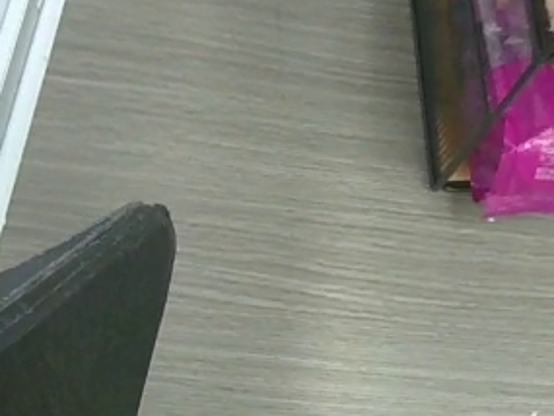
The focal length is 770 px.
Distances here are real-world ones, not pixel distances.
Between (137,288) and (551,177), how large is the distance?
0.253 m

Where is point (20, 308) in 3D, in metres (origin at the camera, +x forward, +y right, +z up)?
(0.100, -0.030, -0.012)

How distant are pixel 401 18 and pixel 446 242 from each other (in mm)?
135

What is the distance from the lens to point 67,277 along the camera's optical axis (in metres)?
0.111

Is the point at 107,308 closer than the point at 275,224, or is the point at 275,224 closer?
the point at 107,308

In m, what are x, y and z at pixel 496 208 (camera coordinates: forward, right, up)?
(0.367, 0.108, -0.001)

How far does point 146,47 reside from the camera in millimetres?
423

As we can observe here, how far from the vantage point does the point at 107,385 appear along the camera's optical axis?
12.6cm

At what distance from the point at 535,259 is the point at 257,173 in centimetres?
15.6

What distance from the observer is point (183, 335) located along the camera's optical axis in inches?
15.10

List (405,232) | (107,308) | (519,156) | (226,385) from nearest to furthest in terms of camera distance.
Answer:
(107,308), (519,156), (226,385), (405,232)

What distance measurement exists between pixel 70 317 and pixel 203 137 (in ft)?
0.996

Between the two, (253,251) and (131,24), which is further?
(131,24)

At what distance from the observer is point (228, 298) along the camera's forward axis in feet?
1.276

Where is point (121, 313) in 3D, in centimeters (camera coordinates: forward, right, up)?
(13.0, -2.4, -1.7)

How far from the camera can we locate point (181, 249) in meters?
0.395

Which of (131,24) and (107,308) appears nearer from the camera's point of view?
(107,308)

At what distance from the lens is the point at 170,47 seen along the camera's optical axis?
16.67 inches

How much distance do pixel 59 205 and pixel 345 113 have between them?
15.2cm

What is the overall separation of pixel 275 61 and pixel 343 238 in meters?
0.106

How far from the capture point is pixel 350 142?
0.414 metres

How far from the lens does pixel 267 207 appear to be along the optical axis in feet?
1.321

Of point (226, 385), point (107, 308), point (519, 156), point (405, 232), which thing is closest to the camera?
point (107, 308)
